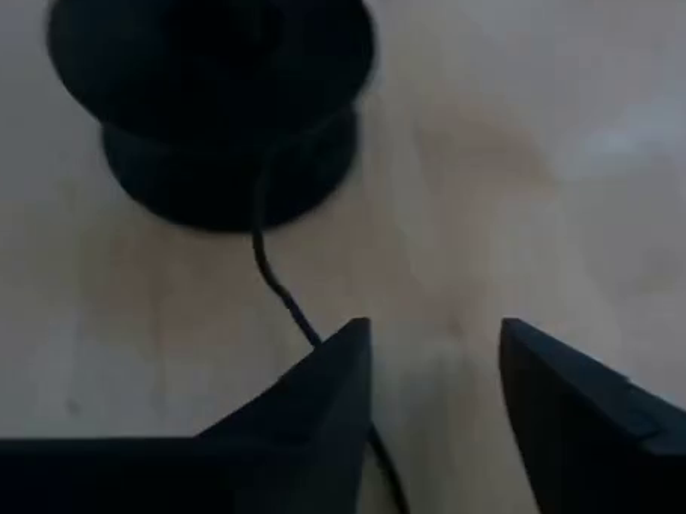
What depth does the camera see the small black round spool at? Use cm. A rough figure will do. 11
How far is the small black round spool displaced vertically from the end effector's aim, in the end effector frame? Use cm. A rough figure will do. up: 6
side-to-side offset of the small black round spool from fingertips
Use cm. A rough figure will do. left: 5
